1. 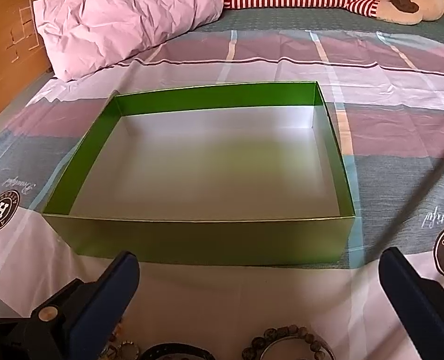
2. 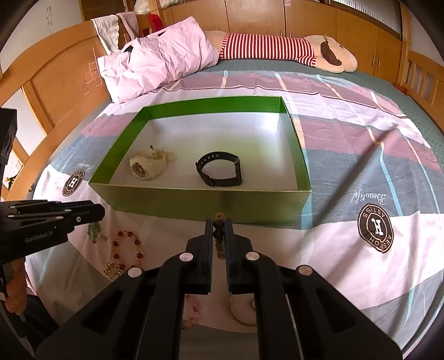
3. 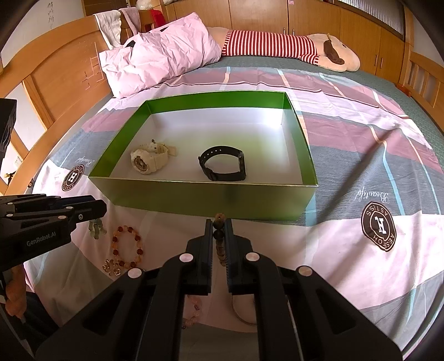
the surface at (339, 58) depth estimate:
538 mm
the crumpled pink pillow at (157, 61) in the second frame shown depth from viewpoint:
516 mm
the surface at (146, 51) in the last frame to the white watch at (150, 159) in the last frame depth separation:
237 mm
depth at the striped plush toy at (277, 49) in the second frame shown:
686 mm
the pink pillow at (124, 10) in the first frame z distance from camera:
597 mm
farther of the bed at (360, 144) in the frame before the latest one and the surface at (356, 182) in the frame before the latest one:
the bed at (360, 144) in the frame before the latest one
